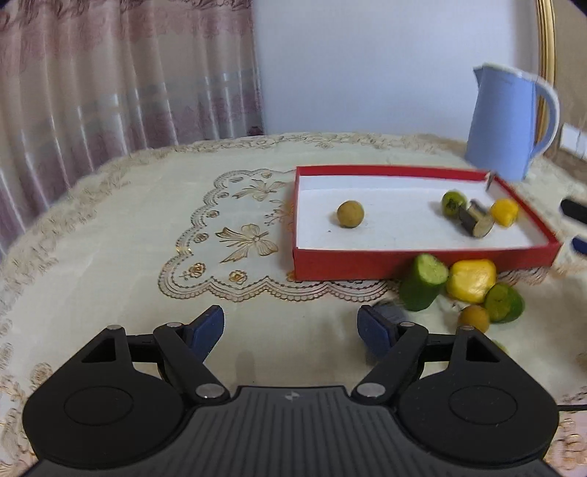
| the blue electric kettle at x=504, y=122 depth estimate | 37.3 centimeters |
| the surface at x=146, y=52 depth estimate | 67.2 centimeters |
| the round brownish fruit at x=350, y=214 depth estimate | 28.1 centimeters |
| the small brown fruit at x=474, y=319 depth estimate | 16.5 centimeters |
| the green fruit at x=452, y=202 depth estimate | 28.7 centimeters |
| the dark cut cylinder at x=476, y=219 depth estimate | 25.7 centimeters |
